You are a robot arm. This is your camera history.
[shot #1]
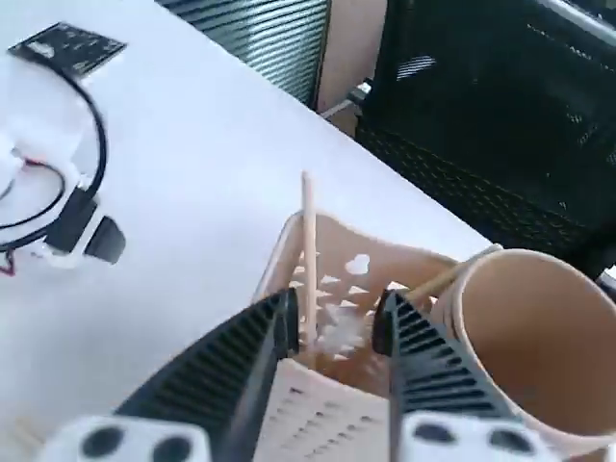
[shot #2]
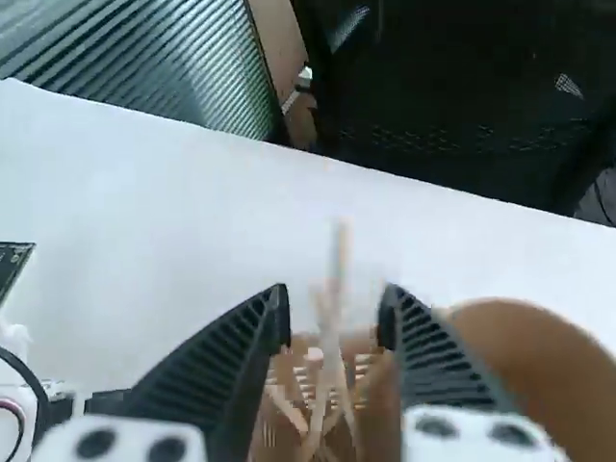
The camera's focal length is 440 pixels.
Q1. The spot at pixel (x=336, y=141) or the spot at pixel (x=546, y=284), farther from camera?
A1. spot at pixel (x=336, y=141)

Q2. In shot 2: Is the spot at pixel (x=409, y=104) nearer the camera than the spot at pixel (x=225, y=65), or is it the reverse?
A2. spot at pixel (x=409, y=104)

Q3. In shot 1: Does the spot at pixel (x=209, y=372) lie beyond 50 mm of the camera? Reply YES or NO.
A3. YES

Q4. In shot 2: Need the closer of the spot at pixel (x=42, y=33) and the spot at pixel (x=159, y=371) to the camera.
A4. spot at pixel (x=159, y=371)

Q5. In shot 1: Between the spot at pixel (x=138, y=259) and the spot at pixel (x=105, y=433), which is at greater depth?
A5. spot at pixel (x=138, y=259)

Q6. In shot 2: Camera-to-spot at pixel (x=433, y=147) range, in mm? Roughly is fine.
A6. 522

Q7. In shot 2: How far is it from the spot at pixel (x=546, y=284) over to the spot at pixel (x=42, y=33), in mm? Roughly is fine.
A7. 791

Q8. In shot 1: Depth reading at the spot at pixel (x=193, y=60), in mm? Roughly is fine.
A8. 489

